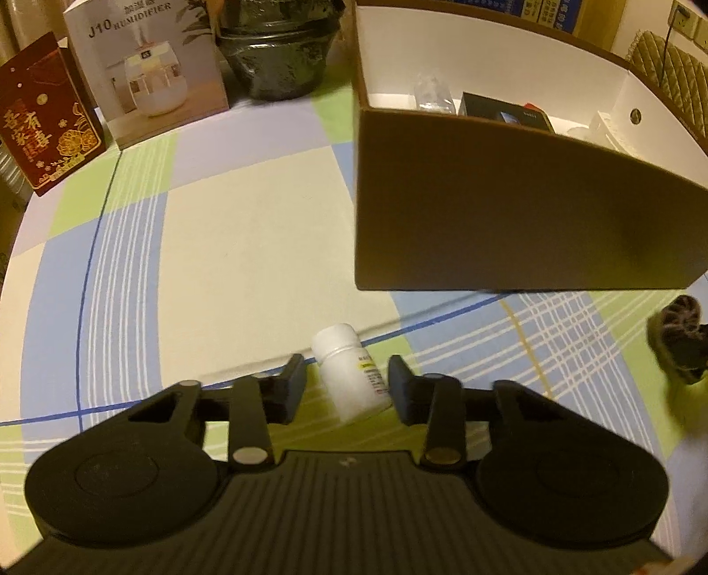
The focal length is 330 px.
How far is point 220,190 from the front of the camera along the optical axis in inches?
9.44

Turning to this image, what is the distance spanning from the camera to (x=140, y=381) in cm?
16.4

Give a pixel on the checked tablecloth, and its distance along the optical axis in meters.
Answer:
(248,230), 0.220 meters

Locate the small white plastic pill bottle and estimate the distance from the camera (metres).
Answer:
(349, 376), 0.150 metres

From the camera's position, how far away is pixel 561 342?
0.18 m

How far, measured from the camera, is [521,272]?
175mm

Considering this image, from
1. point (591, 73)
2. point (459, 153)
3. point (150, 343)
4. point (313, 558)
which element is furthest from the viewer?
point (591, 73)

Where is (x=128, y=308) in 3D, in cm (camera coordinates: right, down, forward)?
(-14.8, 1.8, 18.7)

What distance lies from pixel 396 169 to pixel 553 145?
6.1cm

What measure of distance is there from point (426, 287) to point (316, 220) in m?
0.09

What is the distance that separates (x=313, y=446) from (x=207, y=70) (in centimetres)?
32.9

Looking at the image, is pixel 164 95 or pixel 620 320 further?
pixel 164 95

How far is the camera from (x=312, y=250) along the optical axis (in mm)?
212

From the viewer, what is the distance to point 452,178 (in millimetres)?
116

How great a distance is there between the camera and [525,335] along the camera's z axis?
7.18 inches

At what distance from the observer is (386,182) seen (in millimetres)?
121

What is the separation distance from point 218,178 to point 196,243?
0.07 metres

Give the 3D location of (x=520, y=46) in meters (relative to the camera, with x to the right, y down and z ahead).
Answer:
(0.178, -0.243, 0.241)

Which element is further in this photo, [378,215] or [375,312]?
[375,312]
